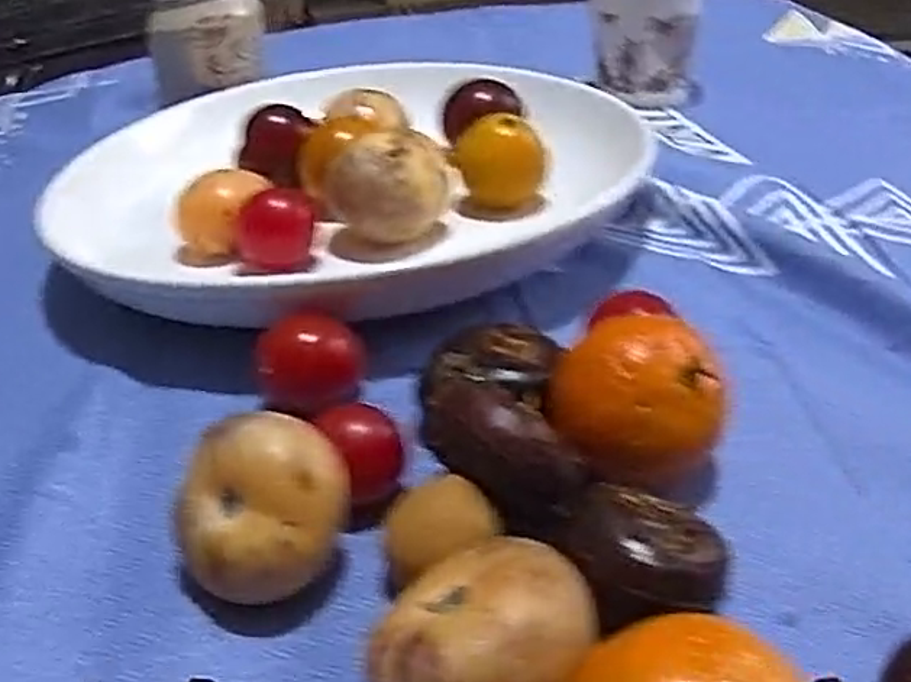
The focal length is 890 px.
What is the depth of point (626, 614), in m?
0.180
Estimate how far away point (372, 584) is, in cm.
21.2
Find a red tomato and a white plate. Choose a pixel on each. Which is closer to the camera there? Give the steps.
Red tomato: at (304, 359), depth ≈ 24.8 cm
White plate: at (103, 216), depth ≈ 34.4 cm
Compare the depths: 24.8 < 34.4
Closer to the camera: red tomato
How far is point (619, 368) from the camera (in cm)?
21.6
